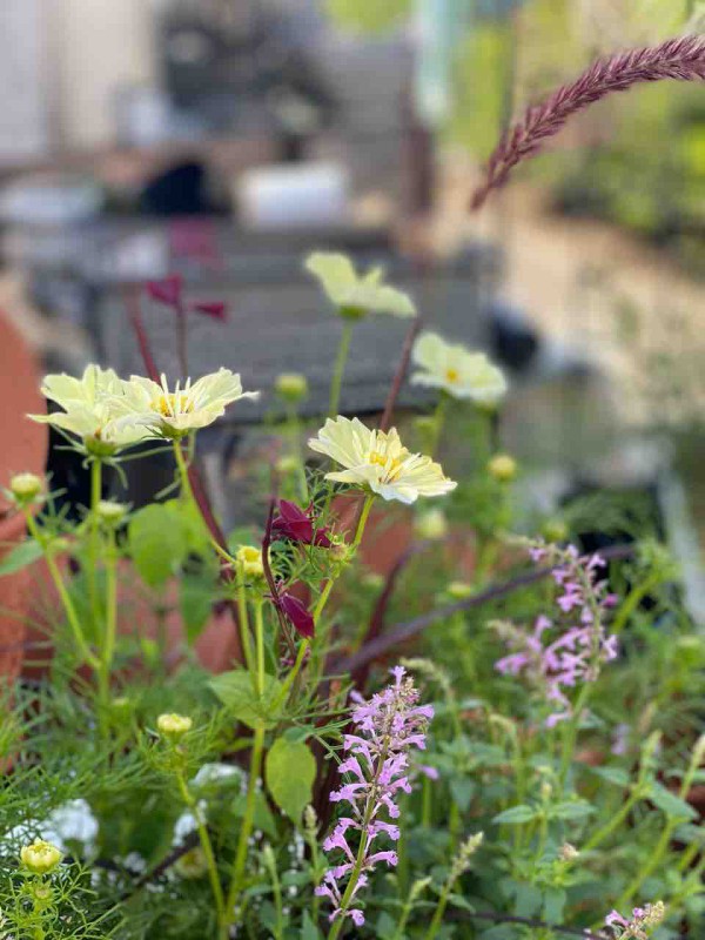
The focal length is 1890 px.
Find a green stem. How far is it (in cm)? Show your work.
Pixel: (244, 828)
Edges: (226, 939), (261, 727)
Apparent size = sqrt((261 - 226)^2 + (939 - 727)^2) = 215 px
Real size ≈ 9.6 cm
Distance = focal length * real size / apparent size = 1890 * 9.6 / 215 = 84.4 cm
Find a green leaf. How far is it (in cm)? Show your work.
Pixel: (158, 542)
Edges: (155, 588), (161, 503)
Apparent size = sqrt((161 - 155)^2 + (588 - 503)^2) = 85 px
Real size ≈ 4.3 cm
Distance = focal length * real size / apparent size = 1890 * 4.3 / 85 = 95.6 cm
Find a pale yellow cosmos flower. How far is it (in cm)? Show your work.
Pixel: (378, 462)
Edges: (319, 435), (449, 491)
Apparent size = sqrt((449 - 319)^2 + (491 - 435)^2) = 142 px
Real size ≈ 5.7 cm
Distance = focal length * real size / apparent size = 1890 * 5.7 / 142 = 75.9 cm
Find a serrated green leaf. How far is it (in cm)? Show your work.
Pixel: (290, 776)
Edges: (286, 738), (296, 823)
Apparent size = sqrt((296 - 286)^2 + (823 - 738)^2) = 86 px
Real size ≈ 3.7 cm
Distance = focal length * real size / apparent size = 1890 * 3.7 / 86 = 81.3 cm
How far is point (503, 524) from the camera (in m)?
1.15
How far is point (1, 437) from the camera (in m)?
1.01
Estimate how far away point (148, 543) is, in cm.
96.0
